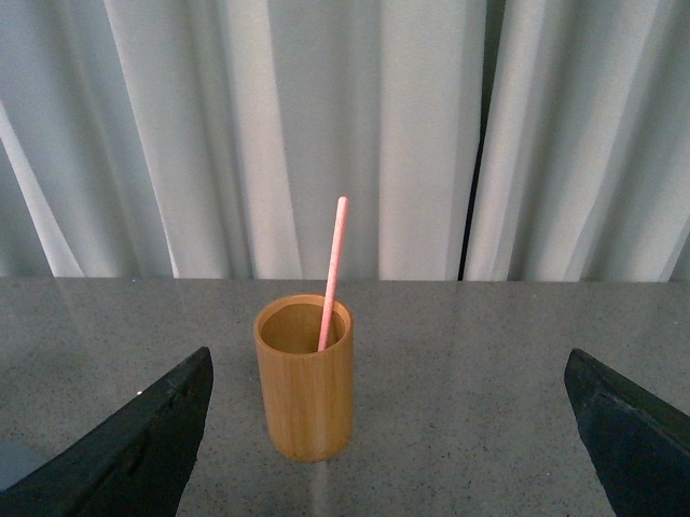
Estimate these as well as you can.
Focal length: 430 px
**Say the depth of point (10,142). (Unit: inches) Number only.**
21.5

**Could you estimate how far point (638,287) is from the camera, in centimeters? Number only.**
63.5

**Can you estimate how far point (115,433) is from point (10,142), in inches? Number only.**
25.3

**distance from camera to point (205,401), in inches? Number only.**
3.8

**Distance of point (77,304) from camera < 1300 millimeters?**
Yep.

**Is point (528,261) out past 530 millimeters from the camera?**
Yep.

